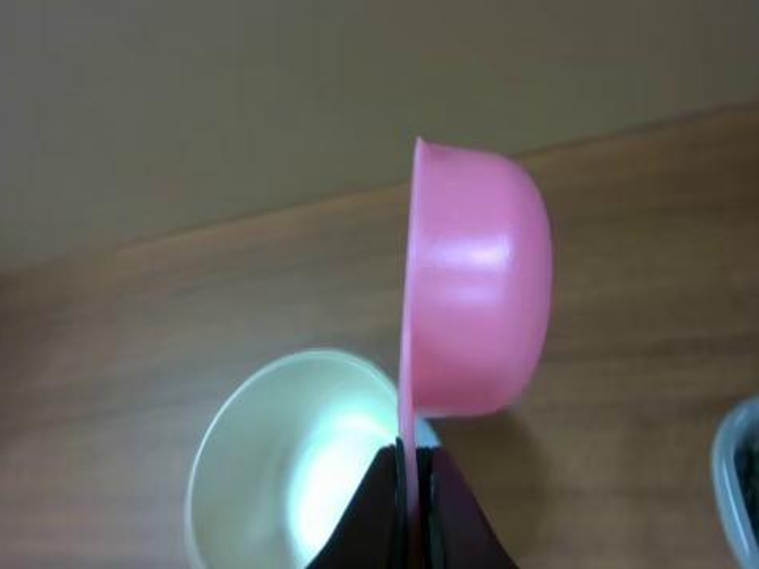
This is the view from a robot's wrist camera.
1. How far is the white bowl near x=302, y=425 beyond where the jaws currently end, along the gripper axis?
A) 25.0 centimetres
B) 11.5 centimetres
A
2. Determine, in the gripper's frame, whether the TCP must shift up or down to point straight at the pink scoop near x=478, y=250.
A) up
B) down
A
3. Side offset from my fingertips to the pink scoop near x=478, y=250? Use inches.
right: 0.5 inches
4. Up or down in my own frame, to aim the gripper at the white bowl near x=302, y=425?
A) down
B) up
A
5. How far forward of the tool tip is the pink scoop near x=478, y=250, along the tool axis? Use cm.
1.9 centimetres
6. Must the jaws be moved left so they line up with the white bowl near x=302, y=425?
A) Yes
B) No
A
